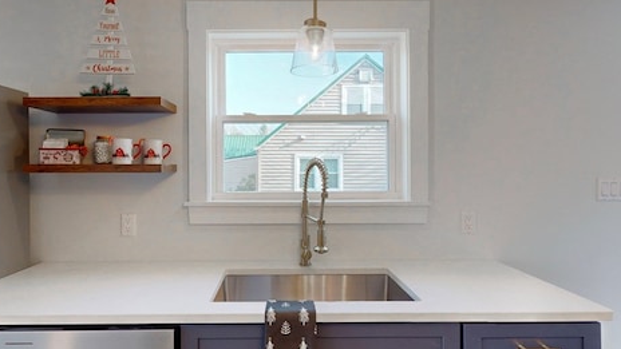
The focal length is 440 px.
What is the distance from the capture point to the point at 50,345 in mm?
1343

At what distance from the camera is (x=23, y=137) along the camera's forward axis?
1.95 m

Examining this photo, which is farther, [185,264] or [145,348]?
[185,264]

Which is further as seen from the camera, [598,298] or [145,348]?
[598,298]

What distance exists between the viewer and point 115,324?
137 cm

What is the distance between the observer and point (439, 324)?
1.45 metres

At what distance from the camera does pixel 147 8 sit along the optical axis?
2.06m

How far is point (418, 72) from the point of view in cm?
216

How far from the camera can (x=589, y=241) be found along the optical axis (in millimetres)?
2243

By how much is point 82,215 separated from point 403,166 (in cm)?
158

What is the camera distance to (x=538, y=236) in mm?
2227

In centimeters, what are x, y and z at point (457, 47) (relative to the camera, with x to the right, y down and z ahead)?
(70, -61, 218)

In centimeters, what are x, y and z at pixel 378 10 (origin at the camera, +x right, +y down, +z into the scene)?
(32, -79, 214)

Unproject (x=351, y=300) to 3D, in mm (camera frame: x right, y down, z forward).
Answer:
(183, 578, 2064)

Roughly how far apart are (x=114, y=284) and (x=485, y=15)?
81.4 inches

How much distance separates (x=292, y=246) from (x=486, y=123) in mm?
1108

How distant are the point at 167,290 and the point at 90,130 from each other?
0.94 meters

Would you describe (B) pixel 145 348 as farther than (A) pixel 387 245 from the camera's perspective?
No

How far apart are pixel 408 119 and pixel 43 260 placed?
189cm

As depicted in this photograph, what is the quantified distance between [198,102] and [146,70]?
0.30 metres

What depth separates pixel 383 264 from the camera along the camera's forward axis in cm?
212
